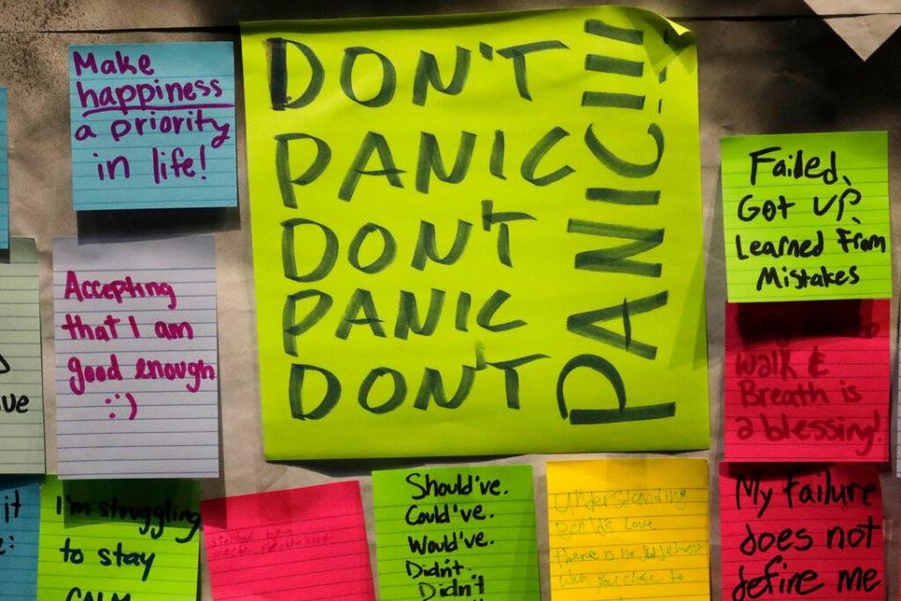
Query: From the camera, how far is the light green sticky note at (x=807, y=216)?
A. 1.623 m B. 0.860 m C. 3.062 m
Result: B. 0.860 m
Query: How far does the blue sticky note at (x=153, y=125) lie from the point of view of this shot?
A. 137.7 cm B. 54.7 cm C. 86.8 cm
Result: C. 86.8 cm
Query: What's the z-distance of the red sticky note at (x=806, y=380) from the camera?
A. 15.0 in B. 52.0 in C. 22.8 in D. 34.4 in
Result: D. 34.4 in
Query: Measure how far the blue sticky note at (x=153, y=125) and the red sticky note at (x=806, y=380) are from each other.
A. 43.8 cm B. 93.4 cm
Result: A. 43.8 cm
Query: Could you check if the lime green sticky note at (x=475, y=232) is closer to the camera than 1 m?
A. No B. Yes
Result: B. Yes
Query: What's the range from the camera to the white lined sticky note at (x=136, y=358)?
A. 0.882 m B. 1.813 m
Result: A. 0.882 m
